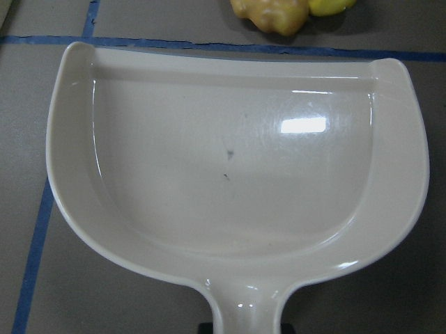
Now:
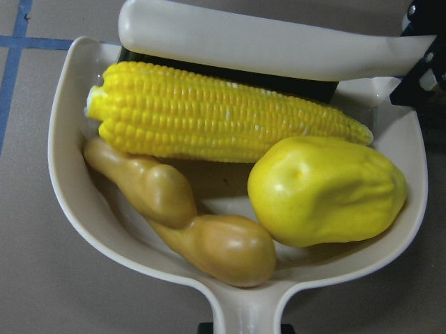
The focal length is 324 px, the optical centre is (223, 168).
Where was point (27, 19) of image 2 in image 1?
[94, 22]
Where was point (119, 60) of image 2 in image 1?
moved
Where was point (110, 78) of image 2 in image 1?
moved
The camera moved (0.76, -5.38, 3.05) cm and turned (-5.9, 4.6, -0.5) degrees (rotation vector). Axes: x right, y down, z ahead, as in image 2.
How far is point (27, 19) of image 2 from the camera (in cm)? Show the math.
Match in image 1: (94, 22)
Lens distortion: small
Corrected for the turn = (94, 22) rotated by (5.9, -4.6, 0.5) degrees = (56, -28)
Shift in y = -28 - 19 = -47 px
Pixels from centre = -28 - 168 = -196 px
Depth = (focal length · move down - pixels from centre · move ahead) / shift = (324 · (-5.38) - (-196) · 3.05) / (-47) = (-1743.12 - (-597.8)) / (-47) = -1145.32 / (-47) = 24.4 cm
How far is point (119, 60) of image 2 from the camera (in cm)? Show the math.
Match in image 1: it moved, so can't triangulate
Estimated depth ≈ 19.1 cm
